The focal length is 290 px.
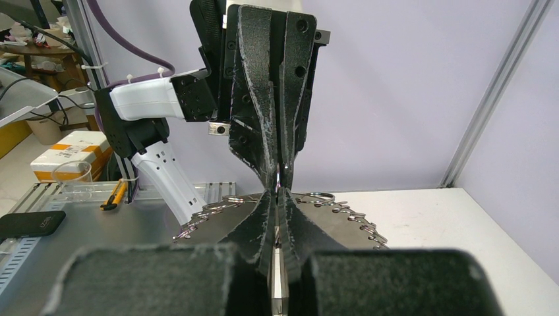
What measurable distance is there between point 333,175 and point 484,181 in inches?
17.39

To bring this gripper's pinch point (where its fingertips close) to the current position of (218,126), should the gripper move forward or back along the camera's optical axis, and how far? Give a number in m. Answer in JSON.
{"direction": "forward", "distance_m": 0.080}

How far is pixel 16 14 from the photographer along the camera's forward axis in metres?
0.482

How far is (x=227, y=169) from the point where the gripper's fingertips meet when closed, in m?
0.736

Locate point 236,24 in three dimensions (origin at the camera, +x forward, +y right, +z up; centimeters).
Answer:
(19.7, -3.0, 9.5)

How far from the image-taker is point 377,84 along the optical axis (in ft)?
2.403

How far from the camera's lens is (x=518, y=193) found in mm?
729

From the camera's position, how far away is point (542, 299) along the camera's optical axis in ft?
2.035

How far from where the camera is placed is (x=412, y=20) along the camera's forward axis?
648 millimetres

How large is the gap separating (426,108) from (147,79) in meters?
0.710

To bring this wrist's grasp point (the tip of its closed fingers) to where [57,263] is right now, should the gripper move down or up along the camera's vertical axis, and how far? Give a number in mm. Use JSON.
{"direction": "down", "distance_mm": 213}

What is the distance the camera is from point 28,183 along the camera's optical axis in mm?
1977

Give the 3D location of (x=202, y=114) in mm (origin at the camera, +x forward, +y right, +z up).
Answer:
(333, -91, 53)

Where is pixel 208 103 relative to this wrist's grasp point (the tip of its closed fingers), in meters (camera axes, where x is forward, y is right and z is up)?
(0.169, -0.079, 0.082)

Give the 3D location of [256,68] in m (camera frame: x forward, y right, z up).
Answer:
(0.188, -0.016, 0.061)

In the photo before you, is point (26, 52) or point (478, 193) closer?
point (478, 193)

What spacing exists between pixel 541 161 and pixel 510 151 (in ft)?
0.275

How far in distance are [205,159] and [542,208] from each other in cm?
86.8

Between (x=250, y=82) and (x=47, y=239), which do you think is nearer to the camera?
(x=250, y=82)

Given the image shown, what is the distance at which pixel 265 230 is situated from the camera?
9.0 centimetres

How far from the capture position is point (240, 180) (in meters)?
0.897

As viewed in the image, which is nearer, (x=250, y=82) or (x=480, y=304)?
(x=480, y=304)

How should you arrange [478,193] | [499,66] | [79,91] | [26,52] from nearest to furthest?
[79,91] < [499,66] < [478,193] < [26,52]

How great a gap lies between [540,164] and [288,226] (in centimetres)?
84.6

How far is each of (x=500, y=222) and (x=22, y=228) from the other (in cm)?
125.1

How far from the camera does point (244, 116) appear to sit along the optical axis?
0.214m

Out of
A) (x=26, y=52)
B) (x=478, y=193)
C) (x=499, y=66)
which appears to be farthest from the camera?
(x=26, y=52)
